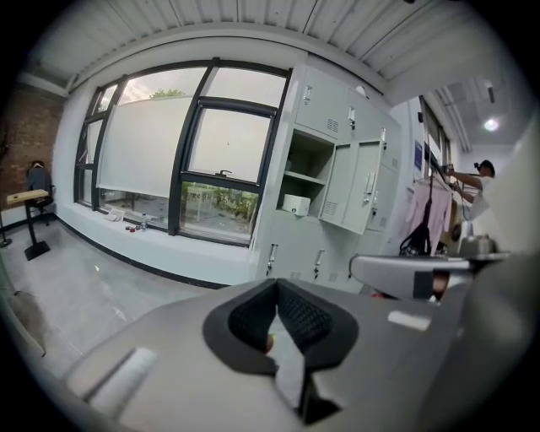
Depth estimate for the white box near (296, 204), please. 0.620 meters
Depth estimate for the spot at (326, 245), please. 0.697 meters
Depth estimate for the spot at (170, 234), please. 1.194 meters
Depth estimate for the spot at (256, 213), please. 1.412 meters
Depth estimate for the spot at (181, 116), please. 1.001 meters
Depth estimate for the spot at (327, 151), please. 0.696 meters
